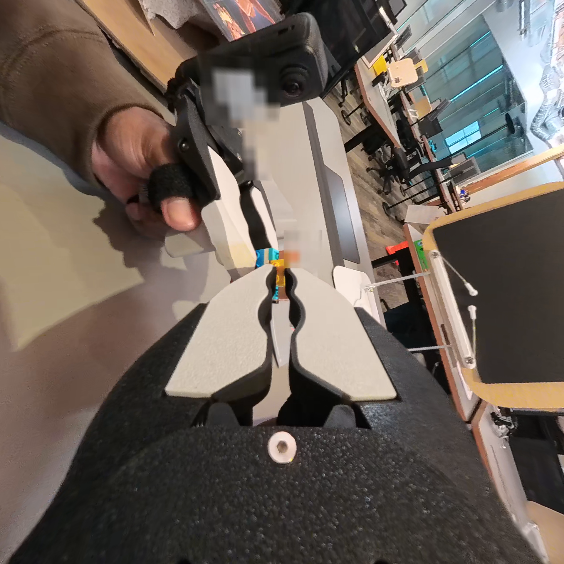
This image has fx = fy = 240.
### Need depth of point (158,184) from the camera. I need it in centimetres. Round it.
14 centimetres

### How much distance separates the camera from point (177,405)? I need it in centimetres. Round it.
6 centimetres

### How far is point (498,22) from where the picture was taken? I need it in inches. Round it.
177 inches

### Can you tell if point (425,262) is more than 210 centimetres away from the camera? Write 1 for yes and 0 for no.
0

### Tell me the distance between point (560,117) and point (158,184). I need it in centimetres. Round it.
749 centimetres

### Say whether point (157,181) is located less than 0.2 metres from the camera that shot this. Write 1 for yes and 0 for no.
1

